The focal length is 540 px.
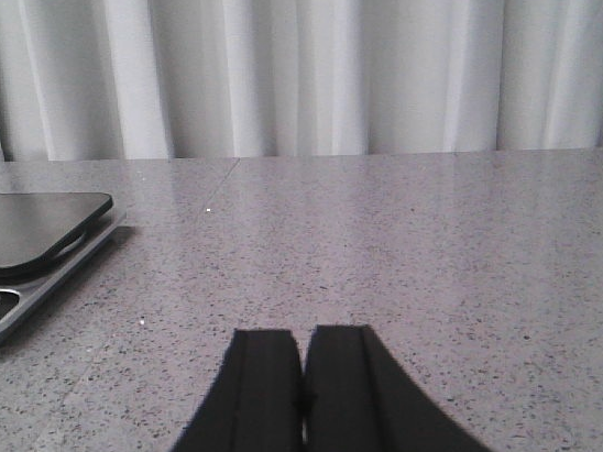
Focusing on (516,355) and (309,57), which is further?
(309,57)

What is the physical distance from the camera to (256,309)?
1.128 ft

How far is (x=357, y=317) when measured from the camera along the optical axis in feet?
1.088

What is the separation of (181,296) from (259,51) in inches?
16.12

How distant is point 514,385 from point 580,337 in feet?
0.209

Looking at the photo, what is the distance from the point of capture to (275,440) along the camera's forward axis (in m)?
0.075

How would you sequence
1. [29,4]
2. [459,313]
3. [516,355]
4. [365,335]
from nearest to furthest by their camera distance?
[365,335] < [516,355] < [459,313] < [29,4]

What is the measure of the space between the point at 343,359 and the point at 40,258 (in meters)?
0.304

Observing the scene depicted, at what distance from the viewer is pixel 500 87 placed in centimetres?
67.9

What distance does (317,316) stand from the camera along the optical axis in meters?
0.334

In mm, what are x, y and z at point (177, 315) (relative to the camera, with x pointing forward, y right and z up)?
(341, -78, -56)

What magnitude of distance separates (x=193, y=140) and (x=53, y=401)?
0.509 metres

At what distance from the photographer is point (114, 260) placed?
0.422 metres

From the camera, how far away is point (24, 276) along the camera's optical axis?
0.348 m

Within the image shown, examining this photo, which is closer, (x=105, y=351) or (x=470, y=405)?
(x=470, y=405)

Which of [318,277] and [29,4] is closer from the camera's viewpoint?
[318,277]

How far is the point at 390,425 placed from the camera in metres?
0.076

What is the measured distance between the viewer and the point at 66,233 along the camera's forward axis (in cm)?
37.9

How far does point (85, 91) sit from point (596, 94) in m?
0.648

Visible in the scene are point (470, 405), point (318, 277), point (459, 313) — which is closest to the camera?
point (470, 405)

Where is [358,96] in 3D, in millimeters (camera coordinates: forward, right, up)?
(682, 71, 163)

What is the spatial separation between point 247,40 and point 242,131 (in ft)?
0.372

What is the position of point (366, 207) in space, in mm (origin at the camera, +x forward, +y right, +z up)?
(514, 62, 18)
